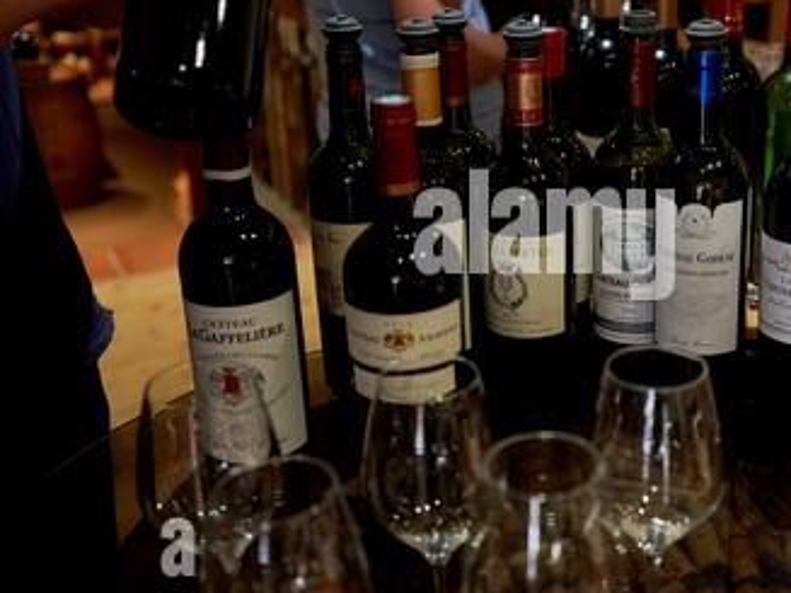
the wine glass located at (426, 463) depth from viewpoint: 43.0 inches
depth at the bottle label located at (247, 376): 44.4 inches
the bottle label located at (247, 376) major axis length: 3.8 inches
